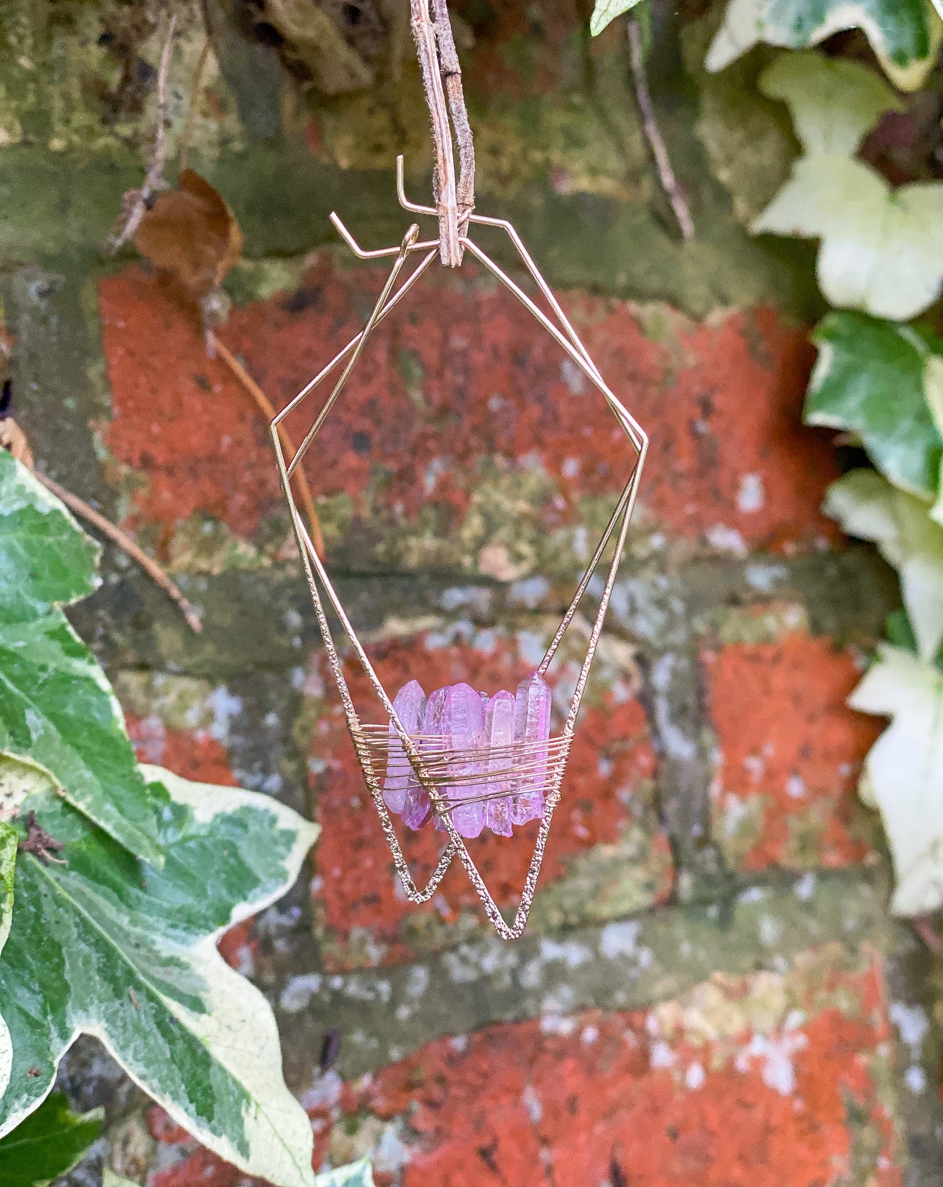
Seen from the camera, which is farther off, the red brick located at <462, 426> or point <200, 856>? The red brick located at <462, 426>
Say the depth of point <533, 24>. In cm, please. 46.9 cm
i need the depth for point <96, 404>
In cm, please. 41.4 cm
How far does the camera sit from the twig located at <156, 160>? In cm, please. 41.2 cm
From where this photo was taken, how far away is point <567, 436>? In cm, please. 47.4 cm
